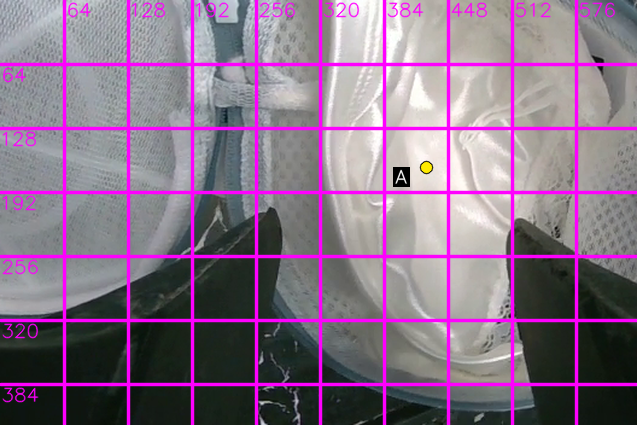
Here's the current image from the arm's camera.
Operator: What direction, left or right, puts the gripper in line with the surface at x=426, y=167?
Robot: Right
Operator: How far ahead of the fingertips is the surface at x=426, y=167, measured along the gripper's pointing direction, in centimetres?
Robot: 4.0 cm
